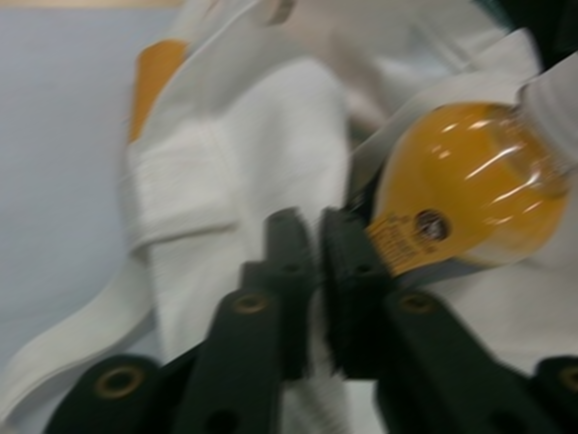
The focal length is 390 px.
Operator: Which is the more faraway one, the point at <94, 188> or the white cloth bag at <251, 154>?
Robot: point at <94, 188>
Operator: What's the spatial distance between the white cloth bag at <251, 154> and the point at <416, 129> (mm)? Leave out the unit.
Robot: 56
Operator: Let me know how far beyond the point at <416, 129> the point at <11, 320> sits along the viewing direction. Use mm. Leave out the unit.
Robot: 31
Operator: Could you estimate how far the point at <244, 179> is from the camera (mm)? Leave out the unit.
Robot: 131
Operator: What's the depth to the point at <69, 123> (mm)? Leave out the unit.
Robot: 214
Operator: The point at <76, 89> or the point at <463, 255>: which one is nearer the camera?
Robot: point at <463, 255>
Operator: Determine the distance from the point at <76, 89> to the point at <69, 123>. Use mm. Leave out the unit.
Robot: 26
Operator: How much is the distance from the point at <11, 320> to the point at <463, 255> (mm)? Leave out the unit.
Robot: 182
